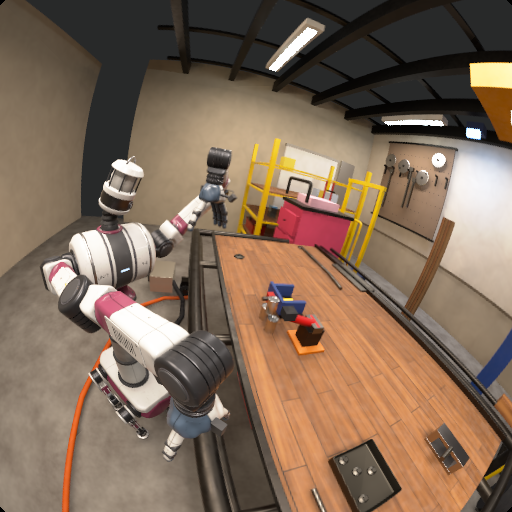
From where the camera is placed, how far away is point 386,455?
48.5 centimetres

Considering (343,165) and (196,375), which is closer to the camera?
(196,375)

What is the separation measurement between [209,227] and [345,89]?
4.569 m

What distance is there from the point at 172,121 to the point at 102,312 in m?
5.238

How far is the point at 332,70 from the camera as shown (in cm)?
286.6

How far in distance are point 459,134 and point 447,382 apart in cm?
483.1

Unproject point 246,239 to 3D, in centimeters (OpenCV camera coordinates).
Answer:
(-11.0, -19.1, 249.8)

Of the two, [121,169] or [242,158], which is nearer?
[121,169]

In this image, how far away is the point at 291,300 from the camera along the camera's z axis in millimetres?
1388

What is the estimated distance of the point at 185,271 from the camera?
131.01 inches

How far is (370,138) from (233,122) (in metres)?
4.164

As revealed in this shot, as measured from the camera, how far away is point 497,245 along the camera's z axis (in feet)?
6.954

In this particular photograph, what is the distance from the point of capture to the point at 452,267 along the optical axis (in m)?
3.111

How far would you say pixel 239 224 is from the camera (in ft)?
16.445

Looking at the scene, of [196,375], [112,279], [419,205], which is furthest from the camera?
[419,205]

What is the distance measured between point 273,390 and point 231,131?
5.156m

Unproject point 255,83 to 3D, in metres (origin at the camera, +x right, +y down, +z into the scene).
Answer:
(-0.012, -4.172, 4.069)

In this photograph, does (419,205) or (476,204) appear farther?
(419,205)

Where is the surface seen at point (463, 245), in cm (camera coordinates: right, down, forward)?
(411.4, -20.8, 287.8)

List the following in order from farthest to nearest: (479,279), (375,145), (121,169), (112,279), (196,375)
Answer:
1. (375,145)
2. (479,279)
3. (112,279)
4. (121,169)
5. (196,375)

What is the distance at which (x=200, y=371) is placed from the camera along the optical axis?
19.0 centimetres

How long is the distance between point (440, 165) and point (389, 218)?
6.508 feet

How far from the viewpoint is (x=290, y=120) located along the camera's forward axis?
4.674 metres
